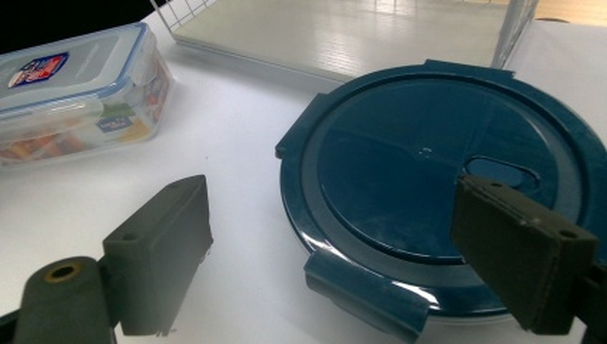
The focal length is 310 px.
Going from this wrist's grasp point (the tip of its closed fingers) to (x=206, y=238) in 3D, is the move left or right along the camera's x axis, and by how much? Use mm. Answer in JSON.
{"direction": "left", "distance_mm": 38}

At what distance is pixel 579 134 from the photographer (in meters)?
0.139

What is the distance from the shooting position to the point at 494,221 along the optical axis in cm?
7.5

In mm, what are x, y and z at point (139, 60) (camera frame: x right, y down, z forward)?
(-152, -103, 288)

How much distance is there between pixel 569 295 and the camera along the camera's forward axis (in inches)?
2.41

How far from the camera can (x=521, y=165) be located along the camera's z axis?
0.135 m

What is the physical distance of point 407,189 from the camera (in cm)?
14.0

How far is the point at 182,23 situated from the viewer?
46.0cm

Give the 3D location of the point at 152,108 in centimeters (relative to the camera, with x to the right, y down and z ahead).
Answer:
(-14.8, -6.2, 30.4)

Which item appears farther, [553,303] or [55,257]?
[55,257]

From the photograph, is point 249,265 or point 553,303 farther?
point 249,265

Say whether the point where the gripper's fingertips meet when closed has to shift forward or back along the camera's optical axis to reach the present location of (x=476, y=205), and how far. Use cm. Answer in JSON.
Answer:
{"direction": "back", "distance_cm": 3.1}

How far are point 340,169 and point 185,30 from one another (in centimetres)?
37.3

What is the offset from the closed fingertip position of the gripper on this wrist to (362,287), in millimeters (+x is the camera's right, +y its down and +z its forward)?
(14, 38, 7)

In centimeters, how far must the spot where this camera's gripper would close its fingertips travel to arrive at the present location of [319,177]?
4.4

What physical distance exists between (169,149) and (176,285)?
246 millimetres

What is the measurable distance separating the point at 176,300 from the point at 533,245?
0.264 ft

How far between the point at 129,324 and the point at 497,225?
0.086 metres

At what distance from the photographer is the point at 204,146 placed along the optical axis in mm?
288

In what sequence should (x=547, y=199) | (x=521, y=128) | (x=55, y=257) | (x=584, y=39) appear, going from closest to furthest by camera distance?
(x=547, y=199) < (x=521, y=128) < (x=55, y=257) < (x=584, y=39)

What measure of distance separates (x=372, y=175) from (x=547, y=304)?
0.092 meters

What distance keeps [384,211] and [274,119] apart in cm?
17.9

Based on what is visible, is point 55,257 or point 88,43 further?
point 88,43

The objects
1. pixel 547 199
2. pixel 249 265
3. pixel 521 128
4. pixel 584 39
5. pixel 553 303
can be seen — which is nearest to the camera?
pixel 553 303

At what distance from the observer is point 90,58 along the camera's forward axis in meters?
0.297

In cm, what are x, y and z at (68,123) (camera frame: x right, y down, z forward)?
(-20.9, -4.2, 27.5)

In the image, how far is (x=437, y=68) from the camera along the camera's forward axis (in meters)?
0.188
